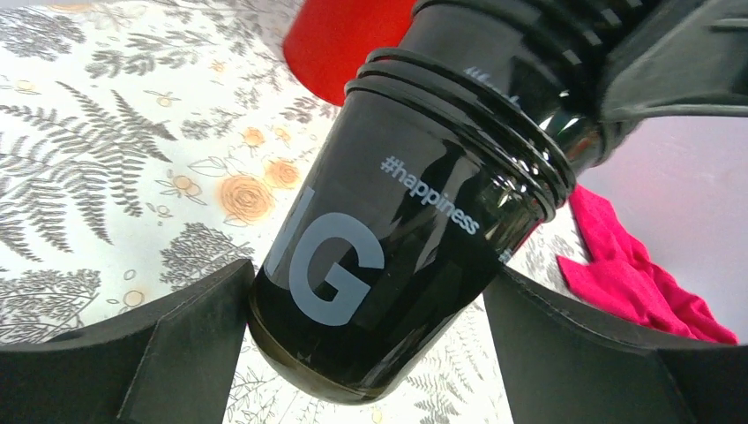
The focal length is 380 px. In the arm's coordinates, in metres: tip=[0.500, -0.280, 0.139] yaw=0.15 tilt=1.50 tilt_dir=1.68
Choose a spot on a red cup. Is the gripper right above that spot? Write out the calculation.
Red cup: at (344, 45)
Going straight down, the gripper lands at: (370, 263)
Error right in the image ≈ 0.007 m, after correcting for the viewing angle (in raw pixels, the point is left of the landing spot)
Error up in the image ≈ 0.242 m
Image right, in the arm's axes = (cos(yaw), sin(yaw)) = (cos(0.15), sin(0.15)) = (0.989, 0.149)
Image up, in the arm's axes = (-sin(yaw), cos(yaw)) = (-0.149, 0.989)
Move = error right × image right + error up × image up = 0.007 × (0.989, 0.149) + 0.242 × (-0.149, 0.989) = (-0.029, 0.240) m
New position = tip + move = (0.500, -0.280) + (-0.029, 0.240) = (0.471, -0.040) m
Distance to move = √((-0.029)² + 0.240²) = 0.242 m
Lined up (within 0.02 m)? 0.242 ≥ 0.02, so no
